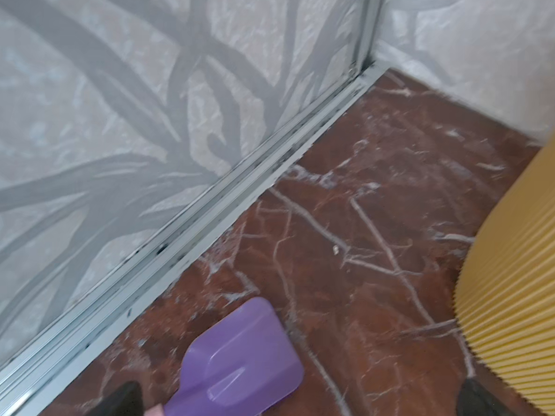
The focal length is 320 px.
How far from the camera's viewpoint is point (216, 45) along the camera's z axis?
1.006ft

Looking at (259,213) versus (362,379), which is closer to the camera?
(362,379)

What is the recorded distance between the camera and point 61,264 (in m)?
0.299

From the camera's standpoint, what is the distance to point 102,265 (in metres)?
0.336

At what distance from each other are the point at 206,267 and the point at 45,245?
5.19 inches

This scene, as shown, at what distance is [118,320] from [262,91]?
0.280m

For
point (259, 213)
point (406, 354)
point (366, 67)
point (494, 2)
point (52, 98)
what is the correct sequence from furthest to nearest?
point (366, 67) → point (494, 2) → point (259, 213) → point (406, 354) → point (52, 98)

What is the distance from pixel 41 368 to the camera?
0.266 m

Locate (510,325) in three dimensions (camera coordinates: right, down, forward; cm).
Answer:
(15.9, 7.5, 20.1)

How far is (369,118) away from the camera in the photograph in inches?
16.03

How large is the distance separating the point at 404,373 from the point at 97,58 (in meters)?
0.322

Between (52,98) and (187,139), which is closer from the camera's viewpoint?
(52,98)

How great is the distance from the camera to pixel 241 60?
1.121ft

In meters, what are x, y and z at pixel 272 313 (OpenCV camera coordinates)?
(-0.003, 0.080, 0.251)

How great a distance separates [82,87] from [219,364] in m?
0.212

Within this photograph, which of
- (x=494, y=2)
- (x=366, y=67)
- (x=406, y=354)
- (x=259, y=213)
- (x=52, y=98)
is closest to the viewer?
(x=52, y=98)

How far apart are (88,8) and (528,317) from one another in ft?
1.100

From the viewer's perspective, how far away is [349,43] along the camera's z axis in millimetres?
492

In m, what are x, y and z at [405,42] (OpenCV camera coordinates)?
(0.192, -0.230, 0.468)

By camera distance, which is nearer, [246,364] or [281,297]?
[246,364]

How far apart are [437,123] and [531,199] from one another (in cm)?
24.1

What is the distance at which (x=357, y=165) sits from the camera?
1.200 feet

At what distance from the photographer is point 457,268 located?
0.965 feet
